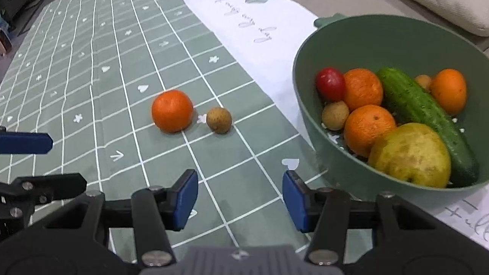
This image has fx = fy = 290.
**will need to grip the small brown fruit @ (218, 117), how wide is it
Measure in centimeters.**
Something like 2.4 cm.

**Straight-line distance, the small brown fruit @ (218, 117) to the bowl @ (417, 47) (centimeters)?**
~20.9 cm

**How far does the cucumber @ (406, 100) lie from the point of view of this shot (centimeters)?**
Maybe 22.1 cm.

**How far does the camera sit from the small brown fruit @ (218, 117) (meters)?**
About 0.263 m.

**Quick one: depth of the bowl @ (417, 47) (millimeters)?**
I'd say 242 mm.

